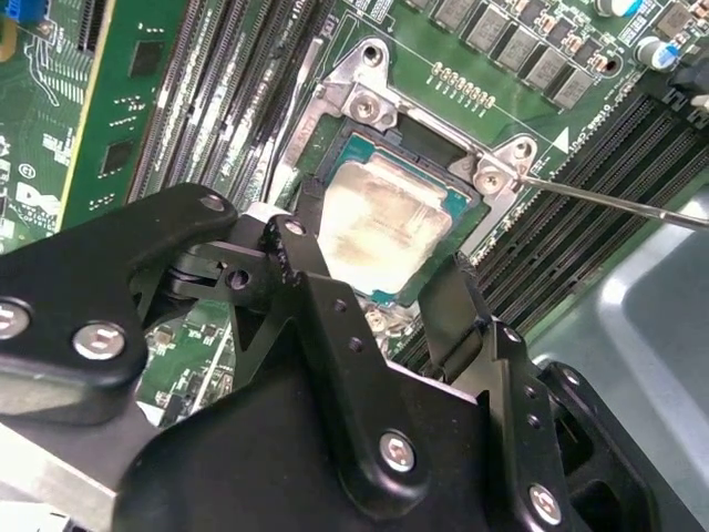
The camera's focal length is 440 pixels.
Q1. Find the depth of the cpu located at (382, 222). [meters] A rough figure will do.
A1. 0.15

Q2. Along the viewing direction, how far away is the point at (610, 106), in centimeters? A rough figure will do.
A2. 13

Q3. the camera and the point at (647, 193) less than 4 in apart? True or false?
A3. false

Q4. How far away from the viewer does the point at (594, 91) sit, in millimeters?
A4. 129

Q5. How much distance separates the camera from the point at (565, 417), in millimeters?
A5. 103

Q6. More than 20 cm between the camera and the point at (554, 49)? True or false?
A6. false

